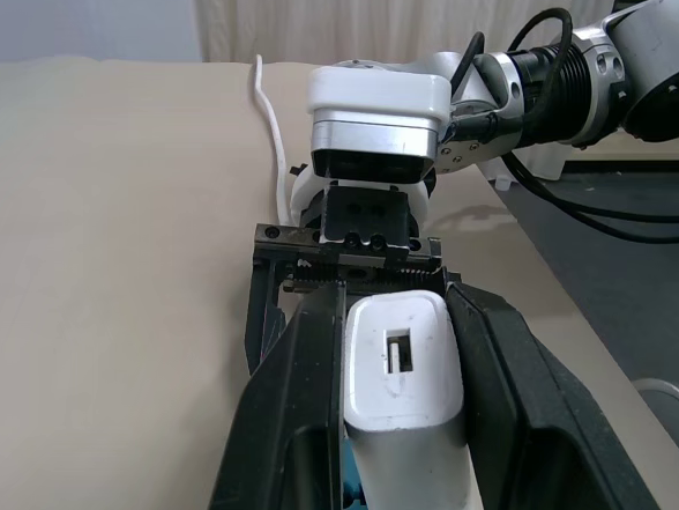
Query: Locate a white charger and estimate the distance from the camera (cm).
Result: <401, 364>, 8.4 cm
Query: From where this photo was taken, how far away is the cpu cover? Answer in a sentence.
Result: I can't spot any cpu cover.
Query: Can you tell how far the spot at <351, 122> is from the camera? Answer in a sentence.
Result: The camera is separated from the spot at <351, 122> by 14.7 cm.
